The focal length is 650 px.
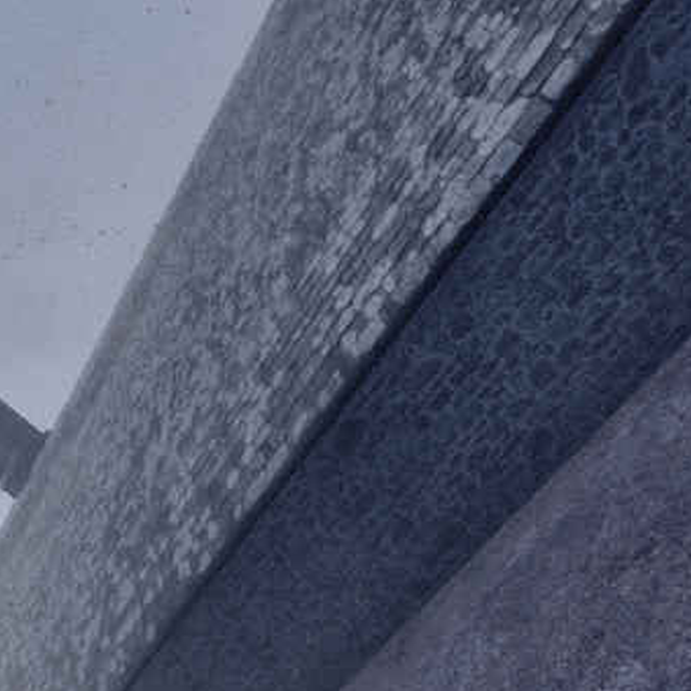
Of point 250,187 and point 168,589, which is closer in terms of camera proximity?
point 168,589

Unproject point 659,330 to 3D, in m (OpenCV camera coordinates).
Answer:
(3.65, -0.18, 8.06)

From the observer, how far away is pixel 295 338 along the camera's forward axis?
1019cm

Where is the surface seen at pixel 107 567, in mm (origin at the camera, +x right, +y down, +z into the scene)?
(-5058, 4678, 13335)

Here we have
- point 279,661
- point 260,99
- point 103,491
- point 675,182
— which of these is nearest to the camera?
point 675,182

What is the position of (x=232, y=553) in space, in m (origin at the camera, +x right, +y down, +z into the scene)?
(-1.83, 3.30, 10.22)

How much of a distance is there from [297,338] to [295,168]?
3333mm

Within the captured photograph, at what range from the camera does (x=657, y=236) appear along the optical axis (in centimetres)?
782

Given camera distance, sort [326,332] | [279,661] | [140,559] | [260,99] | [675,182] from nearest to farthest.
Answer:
[675,182], [326,332], [279,661], [140,559], [260,99]

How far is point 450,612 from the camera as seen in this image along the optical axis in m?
8.63

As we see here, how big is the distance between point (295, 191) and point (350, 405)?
4.23 meters

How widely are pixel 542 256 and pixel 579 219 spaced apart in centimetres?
57

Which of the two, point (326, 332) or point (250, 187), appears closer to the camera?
point (326, 332)

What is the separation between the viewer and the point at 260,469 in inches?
392

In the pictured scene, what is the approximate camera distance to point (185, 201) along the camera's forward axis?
1568 cm

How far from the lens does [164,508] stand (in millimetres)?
11995

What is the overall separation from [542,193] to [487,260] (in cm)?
99

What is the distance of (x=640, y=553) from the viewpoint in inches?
226

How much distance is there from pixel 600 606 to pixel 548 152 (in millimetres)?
4938

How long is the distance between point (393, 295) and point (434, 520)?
3264 millimetres

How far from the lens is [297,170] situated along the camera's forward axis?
11495 millimetres

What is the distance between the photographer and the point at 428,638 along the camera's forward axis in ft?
28.5

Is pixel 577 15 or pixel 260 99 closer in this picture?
pixel 577 15
